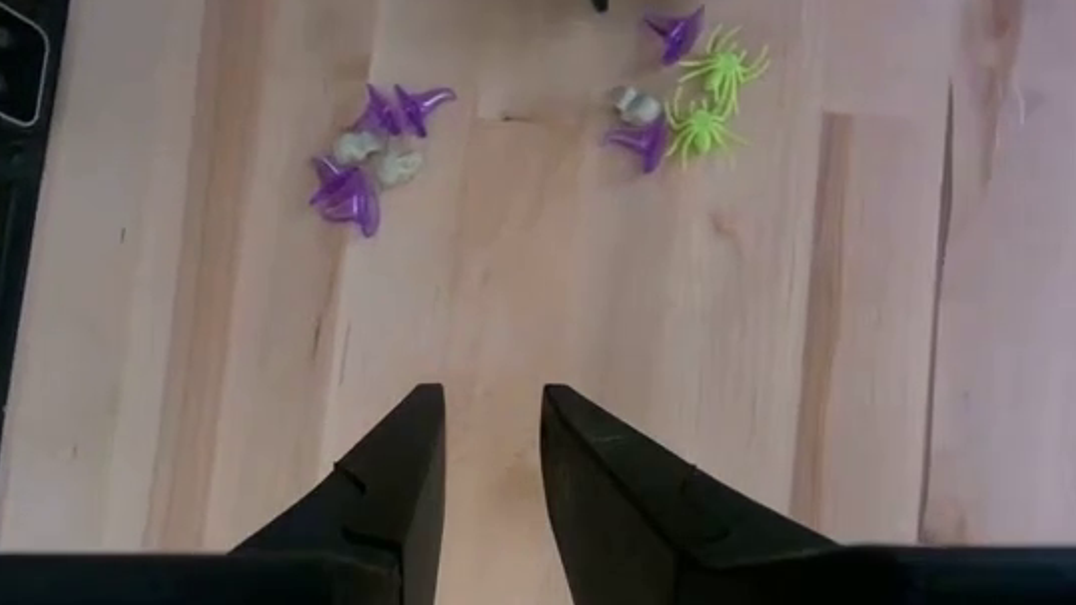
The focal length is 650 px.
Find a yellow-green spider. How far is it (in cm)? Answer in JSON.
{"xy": [699, 128], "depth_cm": 24.4}
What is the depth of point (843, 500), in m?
0.231
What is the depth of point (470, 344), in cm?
25.2
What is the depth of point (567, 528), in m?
0.091
